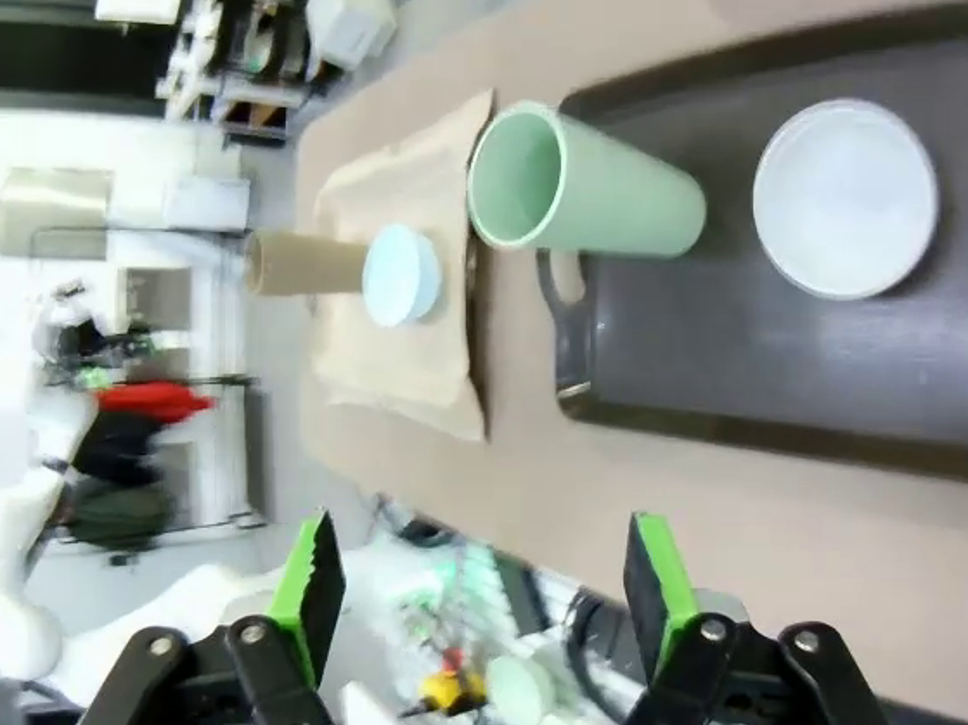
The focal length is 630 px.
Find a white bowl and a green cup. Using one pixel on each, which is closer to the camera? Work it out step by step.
White bowl: at (402, 277), depth ≈ 67.6 cm
Green cup: at (567, 208), depth ≈ 34.0 cm
Depths: 34.0 < 67.6
Answer: green cup
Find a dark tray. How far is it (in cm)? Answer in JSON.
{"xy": [702, 346], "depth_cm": 44.6}
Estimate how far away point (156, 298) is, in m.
3.855
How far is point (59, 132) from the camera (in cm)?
323.2
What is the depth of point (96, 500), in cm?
353.9
